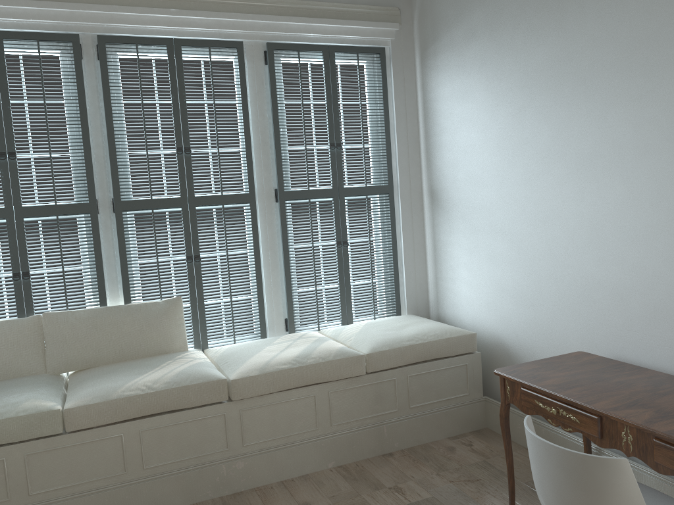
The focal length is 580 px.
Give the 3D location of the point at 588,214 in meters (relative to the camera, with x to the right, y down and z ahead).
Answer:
(1.24, -0.19, 2.89)

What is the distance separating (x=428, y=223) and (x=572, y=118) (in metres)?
1.50

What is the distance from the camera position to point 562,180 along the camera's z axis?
3.02 meters

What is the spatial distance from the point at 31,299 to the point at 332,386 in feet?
5.83

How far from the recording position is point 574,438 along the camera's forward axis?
299 cm

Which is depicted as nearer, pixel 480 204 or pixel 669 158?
pixel 669 158

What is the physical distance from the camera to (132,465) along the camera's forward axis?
2.86 m

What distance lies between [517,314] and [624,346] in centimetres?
75

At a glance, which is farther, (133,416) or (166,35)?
(166,35)

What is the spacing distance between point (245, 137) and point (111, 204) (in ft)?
3.02

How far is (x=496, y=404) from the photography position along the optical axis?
357 centimetres

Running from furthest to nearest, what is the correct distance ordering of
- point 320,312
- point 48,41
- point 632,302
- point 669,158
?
1. point 320,312
2. point 48,41
3. point 632,302
4. point 669,158

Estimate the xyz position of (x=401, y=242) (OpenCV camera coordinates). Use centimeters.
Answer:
(47, -7, 429)

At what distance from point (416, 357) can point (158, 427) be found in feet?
4.90

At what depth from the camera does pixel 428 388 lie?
3.51m

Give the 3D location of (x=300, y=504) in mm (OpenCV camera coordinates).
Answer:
(-181, 1253, 2897)

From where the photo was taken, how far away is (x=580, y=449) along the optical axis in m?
2.97

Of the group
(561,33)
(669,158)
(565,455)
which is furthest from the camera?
(561,33)

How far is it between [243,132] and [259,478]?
2079 millimetres

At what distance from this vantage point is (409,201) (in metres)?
4.27

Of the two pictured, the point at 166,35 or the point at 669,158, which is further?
the point at 166,35

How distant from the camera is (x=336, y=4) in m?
3.92

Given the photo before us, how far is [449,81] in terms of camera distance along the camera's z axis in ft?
12.6
